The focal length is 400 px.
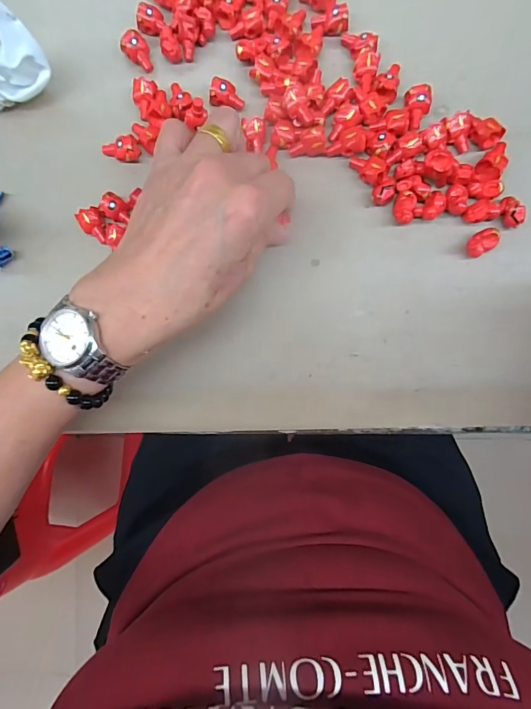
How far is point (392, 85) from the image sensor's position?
0.260 m

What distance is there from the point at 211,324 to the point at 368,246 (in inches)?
4.69

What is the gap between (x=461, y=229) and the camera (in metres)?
0.268

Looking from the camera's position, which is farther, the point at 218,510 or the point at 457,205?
the point at 218,510

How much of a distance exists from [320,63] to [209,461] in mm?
341

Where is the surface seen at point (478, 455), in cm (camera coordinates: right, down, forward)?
(50.2, 23.7, 97.0)

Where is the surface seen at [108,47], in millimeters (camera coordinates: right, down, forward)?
(-116, -227, 280)

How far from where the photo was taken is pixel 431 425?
0.277 meters

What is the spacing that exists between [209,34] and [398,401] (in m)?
0.288

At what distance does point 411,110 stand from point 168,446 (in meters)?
0.345

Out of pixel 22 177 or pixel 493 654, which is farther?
pixel 22 177

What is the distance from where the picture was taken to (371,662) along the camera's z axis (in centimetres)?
18.8

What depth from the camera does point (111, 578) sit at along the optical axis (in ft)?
1.102

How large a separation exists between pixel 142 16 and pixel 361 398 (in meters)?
0.305

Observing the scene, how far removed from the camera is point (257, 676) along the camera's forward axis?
0.185m

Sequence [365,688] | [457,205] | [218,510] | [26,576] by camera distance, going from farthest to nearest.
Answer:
[26,576] > [218,510] > [457,205] > [365,688]

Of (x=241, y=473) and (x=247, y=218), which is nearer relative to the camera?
(x=247, y=218)

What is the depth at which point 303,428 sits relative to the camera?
281 mm

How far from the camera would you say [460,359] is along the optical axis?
27.3 centimetres

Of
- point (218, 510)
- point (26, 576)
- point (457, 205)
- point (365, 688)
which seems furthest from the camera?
point (26, 576)

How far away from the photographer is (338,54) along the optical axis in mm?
274

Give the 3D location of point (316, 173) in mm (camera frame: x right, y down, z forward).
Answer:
(36, -126, 274)

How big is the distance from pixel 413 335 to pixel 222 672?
0.706 ft
